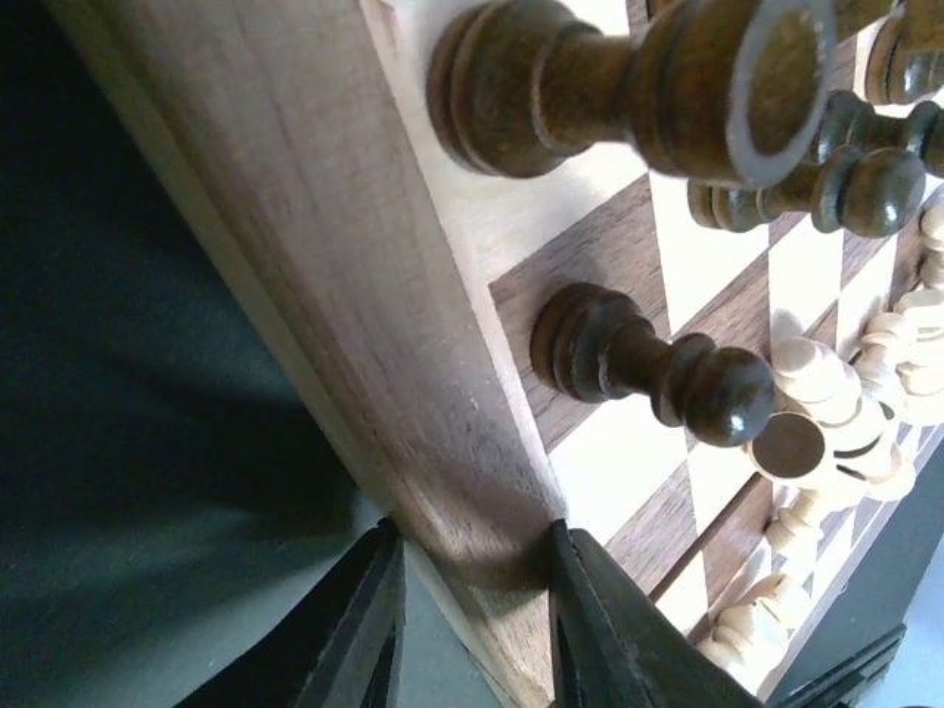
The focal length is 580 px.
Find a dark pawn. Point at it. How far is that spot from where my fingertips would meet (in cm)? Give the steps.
Where the fingertips would meet: pixel (478, 558), depth: about 9.6 cm
Dark pawn: pixel (649, 362), depth: about 7.4 cm
Forward = object depth - fingertip depth = 7.4 - 9.6 = -2.2 cm
Right of the fingertips: about 2.2 cm
Down from the fingertips: about -3.3 cm
Straight-line distance = sqrt(forward^2 + right^2 + down^2) = sqrt((-2.2)^2 + 2.2^2 + (-3.3)^2) = 4.5 cm
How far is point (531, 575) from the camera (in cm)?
9.0
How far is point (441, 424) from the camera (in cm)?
6.9
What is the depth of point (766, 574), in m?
0.17
